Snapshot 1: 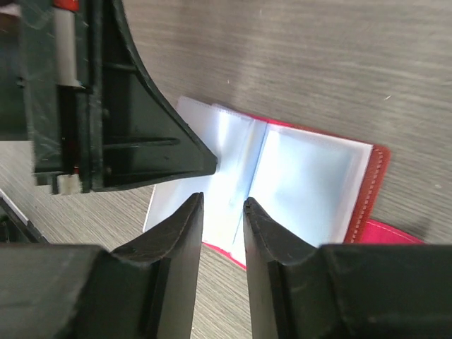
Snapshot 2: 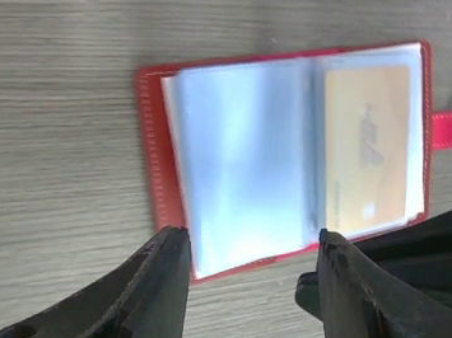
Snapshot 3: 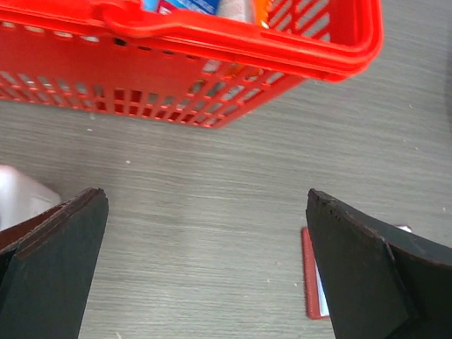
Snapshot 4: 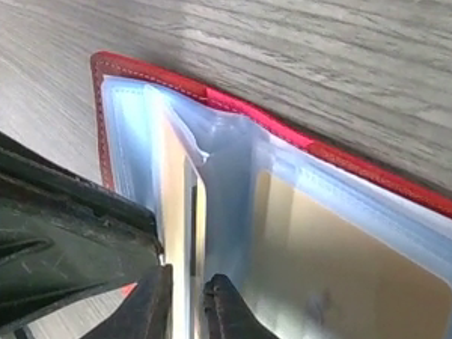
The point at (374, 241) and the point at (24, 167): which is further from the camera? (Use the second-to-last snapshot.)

The point at (24, 167).

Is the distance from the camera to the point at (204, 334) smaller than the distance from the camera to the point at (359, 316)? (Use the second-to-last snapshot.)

No.

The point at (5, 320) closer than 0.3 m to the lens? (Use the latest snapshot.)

Yes.

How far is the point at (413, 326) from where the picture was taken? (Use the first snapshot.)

0.029 m.

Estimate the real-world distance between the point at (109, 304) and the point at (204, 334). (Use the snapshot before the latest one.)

0.104 m.

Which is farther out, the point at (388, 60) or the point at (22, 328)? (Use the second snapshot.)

The point at (388, 60).

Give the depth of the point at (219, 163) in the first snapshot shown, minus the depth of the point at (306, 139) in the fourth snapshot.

0.069 m.

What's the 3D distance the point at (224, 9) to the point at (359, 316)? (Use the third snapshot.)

0.258 m.

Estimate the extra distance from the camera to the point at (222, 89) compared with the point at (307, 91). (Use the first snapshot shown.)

0.034 m.

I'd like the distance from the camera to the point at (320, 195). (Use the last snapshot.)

0.131 m.

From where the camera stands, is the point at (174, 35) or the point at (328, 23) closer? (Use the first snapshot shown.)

The point at (328, 23).

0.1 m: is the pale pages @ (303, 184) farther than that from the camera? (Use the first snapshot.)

Yes.

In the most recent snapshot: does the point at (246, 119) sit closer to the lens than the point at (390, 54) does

No.

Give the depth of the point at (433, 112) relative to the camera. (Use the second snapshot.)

0.275 m.

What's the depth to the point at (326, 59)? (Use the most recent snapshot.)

0.126 m.

